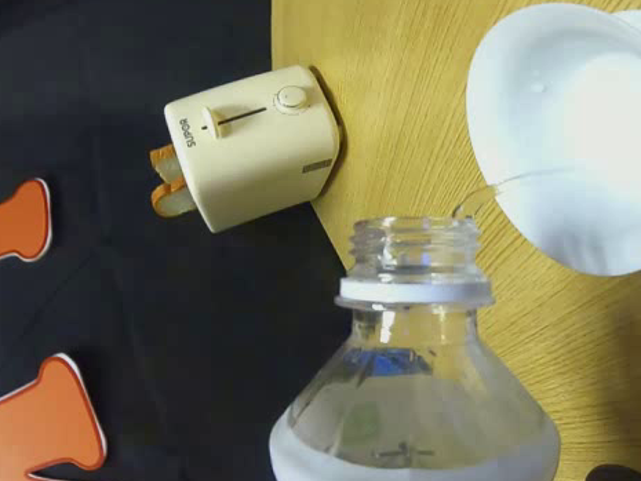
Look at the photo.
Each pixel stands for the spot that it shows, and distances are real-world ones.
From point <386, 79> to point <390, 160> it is 80 mm.
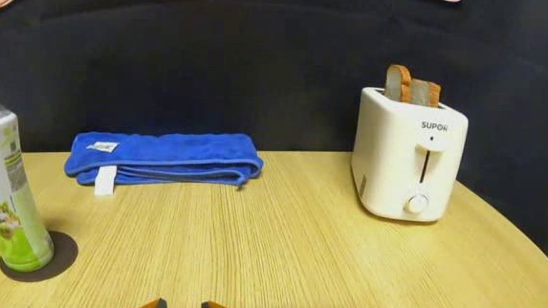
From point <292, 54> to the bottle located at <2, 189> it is 536 mm.
